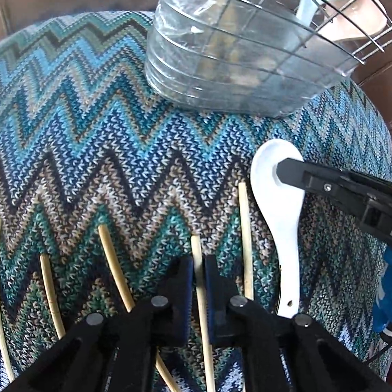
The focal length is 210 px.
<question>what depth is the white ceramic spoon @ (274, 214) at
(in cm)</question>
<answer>about 13.7 centimetres</answer>
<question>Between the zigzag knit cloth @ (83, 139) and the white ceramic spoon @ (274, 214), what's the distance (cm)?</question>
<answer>about 13.6 centimetres</answer>
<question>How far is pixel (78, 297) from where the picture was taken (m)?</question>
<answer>about 0.097 metres</answer>
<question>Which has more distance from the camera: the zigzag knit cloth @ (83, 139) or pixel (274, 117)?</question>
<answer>pixel (274, 117)</answer>
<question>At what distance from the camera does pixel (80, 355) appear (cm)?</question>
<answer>about 4.5 centimetres</answer>
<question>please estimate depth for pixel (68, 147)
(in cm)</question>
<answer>about 11.2 centimetres</answer>
